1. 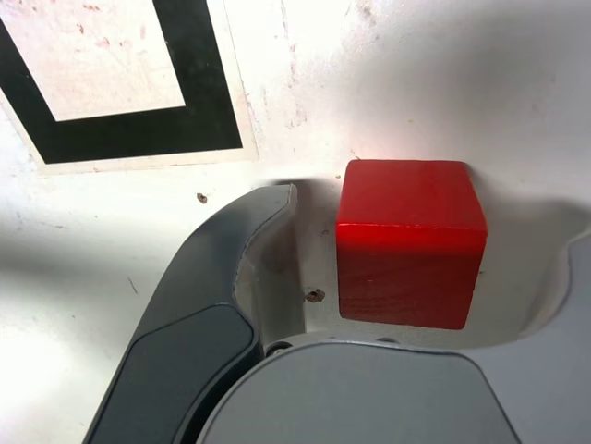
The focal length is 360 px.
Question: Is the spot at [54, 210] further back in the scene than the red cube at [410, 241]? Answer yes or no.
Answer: yes

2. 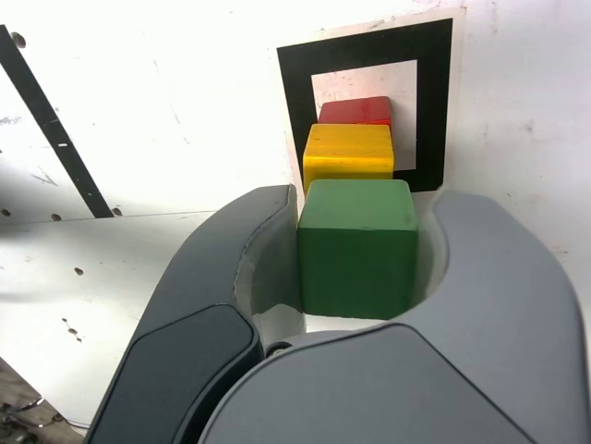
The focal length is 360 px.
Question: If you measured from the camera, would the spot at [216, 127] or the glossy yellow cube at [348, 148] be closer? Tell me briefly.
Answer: Pretty sure it's the glossy yellow cube at [348, 148].

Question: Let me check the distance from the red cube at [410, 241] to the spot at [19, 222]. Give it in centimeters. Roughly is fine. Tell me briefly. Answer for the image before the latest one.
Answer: roughly 20 centimetres

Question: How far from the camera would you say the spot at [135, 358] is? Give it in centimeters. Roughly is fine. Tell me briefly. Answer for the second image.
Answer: I'd say 7 centimetres.

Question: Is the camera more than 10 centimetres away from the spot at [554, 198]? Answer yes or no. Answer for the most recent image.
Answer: yes

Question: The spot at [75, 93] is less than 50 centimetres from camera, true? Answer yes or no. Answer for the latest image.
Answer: yes

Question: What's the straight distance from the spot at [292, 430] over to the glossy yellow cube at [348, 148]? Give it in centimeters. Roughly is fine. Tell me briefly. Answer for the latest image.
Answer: Estimated: 13 centimetres.

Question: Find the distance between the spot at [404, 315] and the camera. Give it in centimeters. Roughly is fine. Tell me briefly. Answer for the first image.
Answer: Estimated at 12 centimetres.

